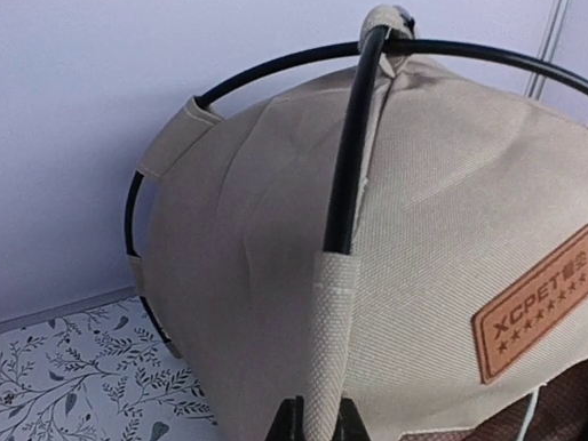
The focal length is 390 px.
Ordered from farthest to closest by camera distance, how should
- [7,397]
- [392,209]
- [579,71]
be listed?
[579,71]
[7,397]
[392,209]

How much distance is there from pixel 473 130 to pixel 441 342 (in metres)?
0.070

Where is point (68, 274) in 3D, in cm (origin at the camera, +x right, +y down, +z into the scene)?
(-32.1, 7.7, 48.8)

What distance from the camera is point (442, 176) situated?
0.369 ft

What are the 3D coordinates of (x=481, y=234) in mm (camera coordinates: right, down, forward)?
(56, 4, 108)

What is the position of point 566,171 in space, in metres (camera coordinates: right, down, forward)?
(0.099, -0.018, 0.117)

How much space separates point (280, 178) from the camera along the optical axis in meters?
0.141

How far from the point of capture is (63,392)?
15.54 inches

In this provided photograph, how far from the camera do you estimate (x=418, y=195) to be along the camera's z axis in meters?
0.110

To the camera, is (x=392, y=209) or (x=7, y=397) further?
(x=7, y=397)

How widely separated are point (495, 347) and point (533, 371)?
0.104 feet

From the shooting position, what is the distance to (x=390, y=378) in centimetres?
10.2

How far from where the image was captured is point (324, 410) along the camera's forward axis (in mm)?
72

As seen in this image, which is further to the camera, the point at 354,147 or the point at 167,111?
the point at 167,111

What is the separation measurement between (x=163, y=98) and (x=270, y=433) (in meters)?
0.418

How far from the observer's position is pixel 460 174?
0.372 ft

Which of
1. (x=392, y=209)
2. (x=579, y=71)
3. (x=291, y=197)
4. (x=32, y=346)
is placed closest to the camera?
(x=392, y=209)

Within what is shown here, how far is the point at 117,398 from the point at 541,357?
1.469 feet

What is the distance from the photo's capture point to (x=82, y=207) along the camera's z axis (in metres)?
0.446

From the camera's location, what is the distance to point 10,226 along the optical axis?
405 millimetres

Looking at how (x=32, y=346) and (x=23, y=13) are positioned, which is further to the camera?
(x=32, y=346)

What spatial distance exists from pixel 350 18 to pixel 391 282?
0.466 m

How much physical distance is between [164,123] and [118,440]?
37.2 centimetres
